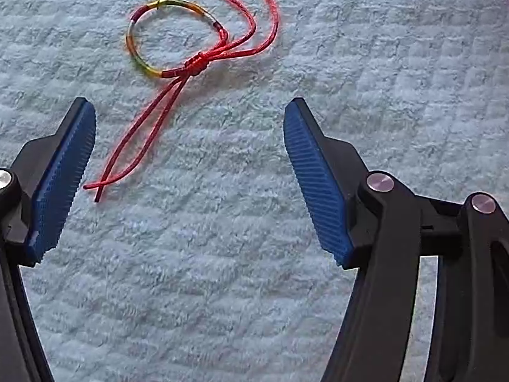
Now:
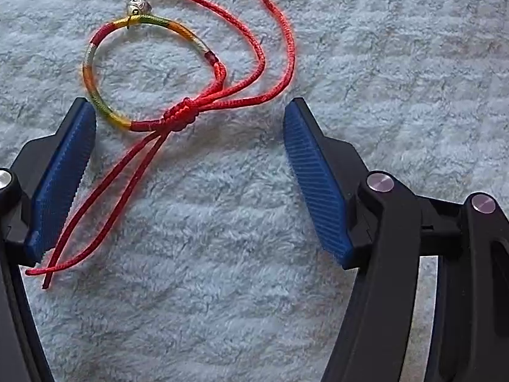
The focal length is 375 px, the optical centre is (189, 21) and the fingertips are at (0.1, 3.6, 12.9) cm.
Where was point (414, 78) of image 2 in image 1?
[372, 40]
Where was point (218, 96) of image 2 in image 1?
[222, 49]
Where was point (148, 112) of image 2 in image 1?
[173, 65]
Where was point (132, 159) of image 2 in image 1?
[162, 99]
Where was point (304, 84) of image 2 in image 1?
[286, 42]
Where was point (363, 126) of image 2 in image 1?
[330, 72]
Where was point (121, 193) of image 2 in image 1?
[154, 124]
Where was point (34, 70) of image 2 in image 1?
[88, 42]
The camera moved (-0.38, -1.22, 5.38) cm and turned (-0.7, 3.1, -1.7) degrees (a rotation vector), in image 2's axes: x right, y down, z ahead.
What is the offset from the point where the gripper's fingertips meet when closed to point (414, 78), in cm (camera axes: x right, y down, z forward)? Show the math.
Match in image 1: (372, 40)
Lens distortion: too large to triangulate
Depth by eye ≈ 12.3 cm
Right of the camera ≈ 8.6 cm
Down from the camera ≈ 2.2 cm
Offset = (right, down, depth) − fingertips = (8.6, 2.2, 12.3) − (0.1, 3.6, 12.9) = (8.5, -1.4, -0.6) cm
Is that point where the fingertips would close? no
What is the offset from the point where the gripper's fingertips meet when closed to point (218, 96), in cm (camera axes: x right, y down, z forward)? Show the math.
Match in image 1: (222, 49)
Lens distortion: small
With the camera's turn undone = (222, 49) rotated by (0.7, -3.1, 1.7) degrees = (201, 45)
Parallax in y = 45 − 96 = -51 px
Pixels from centre = 45 − 21 = 24 px
Depth = (focal length × move down − pixels from centre × move ahead) ÷ parallax = (375 × (-1.22) − 24 × 5.38) ÷ (-51) = (-457.5 − 129.12) ÷ (-51) = -586.62 ÷ (-51) = 11.5 cm
Right of the camera = (x − centre x) × depth ÷ focal length = (218 − 189) × 11.5 ÷ 375 = 0.9 cm
Down from the camera = (y − centre y) × depth ÷ focal length = (96 − 21) × 11.5 ÷ 375 = 2.3 cm
Offset = (right, down, depth) − fingertips = (0.9, 2.3, 11.5) − (0.1, 3.6, 12.9) = (0.8, -1.3, -1.4) cm
Is that point where the fingertips would close? maybe
